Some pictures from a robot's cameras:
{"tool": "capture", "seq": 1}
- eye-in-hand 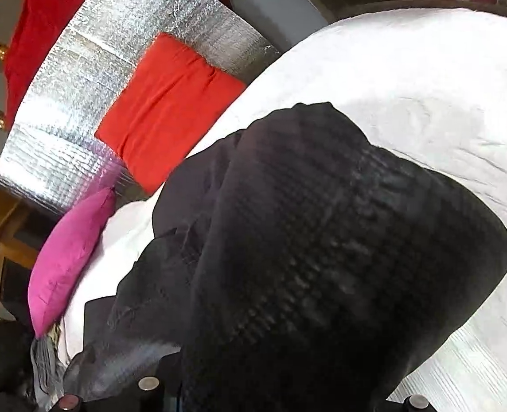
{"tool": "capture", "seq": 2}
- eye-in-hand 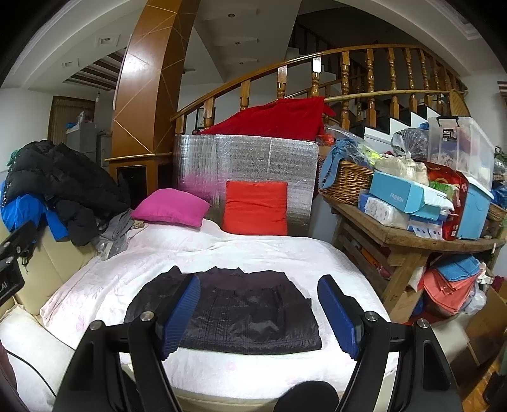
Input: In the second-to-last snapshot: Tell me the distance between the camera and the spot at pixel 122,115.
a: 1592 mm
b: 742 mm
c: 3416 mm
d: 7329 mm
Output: b
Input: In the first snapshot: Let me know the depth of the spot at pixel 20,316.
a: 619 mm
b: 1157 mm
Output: a
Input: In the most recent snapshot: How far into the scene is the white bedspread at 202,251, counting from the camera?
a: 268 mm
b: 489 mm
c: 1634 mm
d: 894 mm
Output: d
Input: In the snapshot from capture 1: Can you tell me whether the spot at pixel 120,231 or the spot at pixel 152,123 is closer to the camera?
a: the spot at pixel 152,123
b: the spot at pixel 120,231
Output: b
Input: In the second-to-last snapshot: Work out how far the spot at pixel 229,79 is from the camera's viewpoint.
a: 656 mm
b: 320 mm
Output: a
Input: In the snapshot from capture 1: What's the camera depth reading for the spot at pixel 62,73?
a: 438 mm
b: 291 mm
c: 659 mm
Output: c
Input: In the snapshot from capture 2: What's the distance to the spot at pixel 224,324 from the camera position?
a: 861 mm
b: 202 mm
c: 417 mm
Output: c
